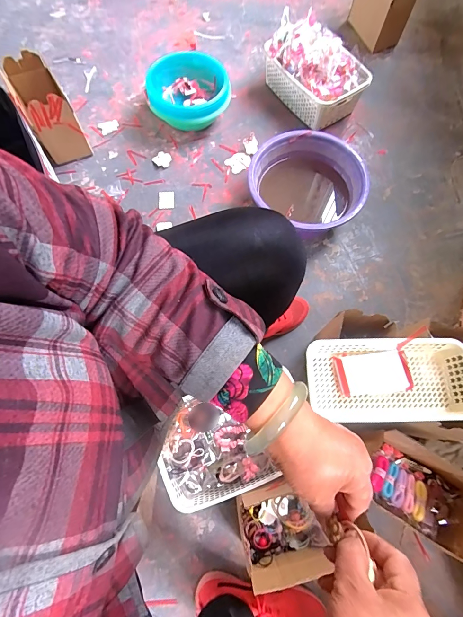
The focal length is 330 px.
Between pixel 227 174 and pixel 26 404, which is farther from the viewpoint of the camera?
pixel 227 174

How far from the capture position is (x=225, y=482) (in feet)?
2.028

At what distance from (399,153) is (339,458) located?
1.016 meters

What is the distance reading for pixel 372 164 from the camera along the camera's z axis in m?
0.963

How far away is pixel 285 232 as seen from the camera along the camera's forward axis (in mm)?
333

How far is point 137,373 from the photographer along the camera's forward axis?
1.224ft

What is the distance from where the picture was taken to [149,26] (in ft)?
3.735

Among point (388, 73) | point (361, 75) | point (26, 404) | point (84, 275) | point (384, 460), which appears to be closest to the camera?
point (26, 404)

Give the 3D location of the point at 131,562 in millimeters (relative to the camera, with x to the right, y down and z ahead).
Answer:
(-89, 226, 286)

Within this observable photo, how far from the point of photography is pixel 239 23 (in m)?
1.164

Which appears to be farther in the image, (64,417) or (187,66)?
(187,66)

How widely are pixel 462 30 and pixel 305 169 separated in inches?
35.49

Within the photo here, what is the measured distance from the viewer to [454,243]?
88.0cm

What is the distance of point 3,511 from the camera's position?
15.4 cm

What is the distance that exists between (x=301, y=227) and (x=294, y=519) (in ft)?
1.962

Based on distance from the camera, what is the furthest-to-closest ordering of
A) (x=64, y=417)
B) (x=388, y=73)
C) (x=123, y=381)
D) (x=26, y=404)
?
1. (x=388, y=73)
2. (x=123, y=381)
3. (x=64, y=417)
4. (x=26, y=404)

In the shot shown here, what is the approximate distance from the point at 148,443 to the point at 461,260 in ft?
2.974

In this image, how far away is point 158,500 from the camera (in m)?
0.664

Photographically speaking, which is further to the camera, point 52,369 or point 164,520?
point 164,520

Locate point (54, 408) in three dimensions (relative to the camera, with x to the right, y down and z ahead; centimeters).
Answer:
(-9.8, 5.5, 18.0)

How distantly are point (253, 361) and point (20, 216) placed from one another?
7.33 inches

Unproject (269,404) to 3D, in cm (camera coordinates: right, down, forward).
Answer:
(3.0, 7.6, 25.9)

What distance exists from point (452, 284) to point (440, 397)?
41.3cm
